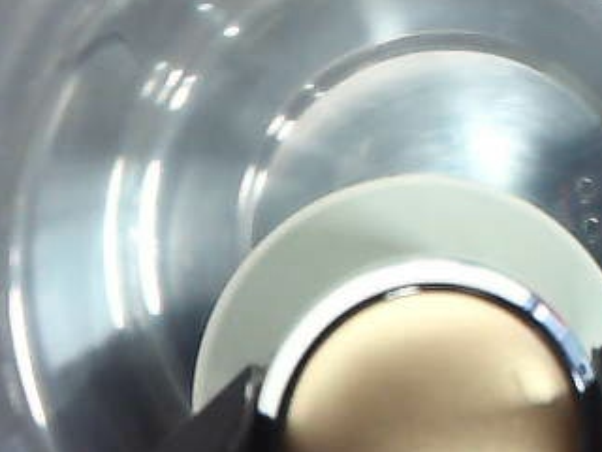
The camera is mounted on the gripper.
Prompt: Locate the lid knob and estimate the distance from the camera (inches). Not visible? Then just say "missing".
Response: [429, 451], 4.0 inches

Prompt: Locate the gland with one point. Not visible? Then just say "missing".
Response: missing

